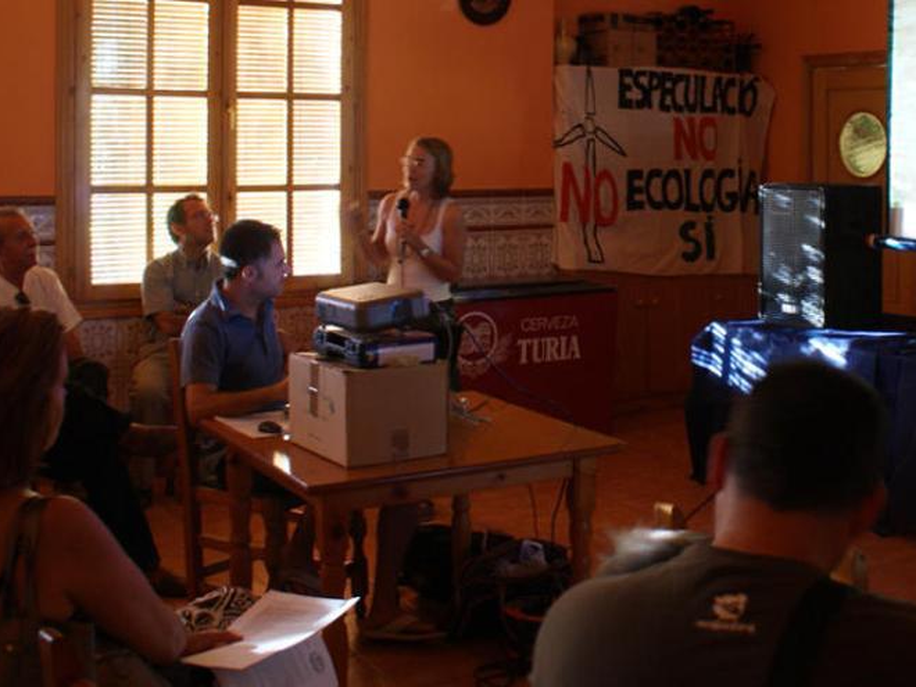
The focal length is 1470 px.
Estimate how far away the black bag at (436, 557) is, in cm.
468.0
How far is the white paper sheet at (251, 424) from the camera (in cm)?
416.0
